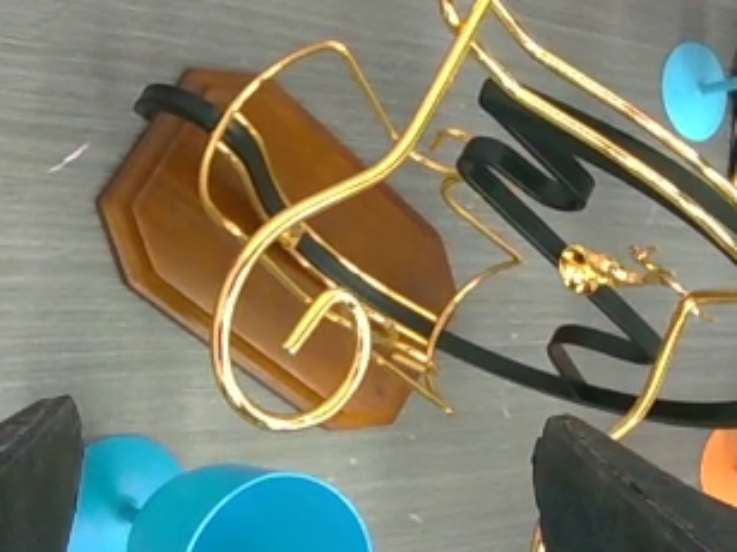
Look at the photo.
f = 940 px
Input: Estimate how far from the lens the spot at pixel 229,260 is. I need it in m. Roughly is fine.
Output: 0.49 m
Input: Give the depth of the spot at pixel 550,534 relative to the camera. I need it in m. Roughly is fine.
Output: 0.14 m
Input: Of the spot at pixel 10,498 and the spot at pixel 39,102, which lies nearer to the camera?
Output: the spot at pixel 10,498
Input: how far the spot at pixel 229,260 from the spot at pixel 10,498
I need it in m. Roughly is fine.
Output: 0.38 m
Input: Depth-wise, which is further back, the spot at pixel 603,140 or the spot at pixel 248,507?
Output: the spot at pixel 248,507
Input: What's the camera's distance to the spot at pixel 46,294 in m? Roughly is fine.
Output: 0.45 m
